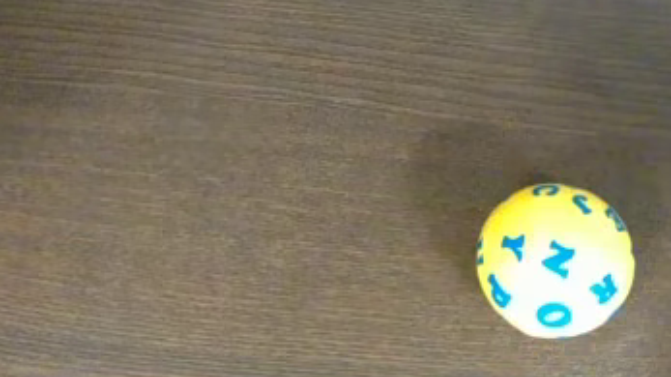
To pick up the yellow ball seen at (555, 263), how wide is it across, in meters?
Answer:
The yellow ball seen at (555, 263) has a width of 0.062 meters.
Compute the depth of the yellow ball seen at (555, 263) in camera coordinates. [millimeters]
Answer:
The estimated depth of the yellow ball seen at (555, 263) from the camera is 245 millimeters.
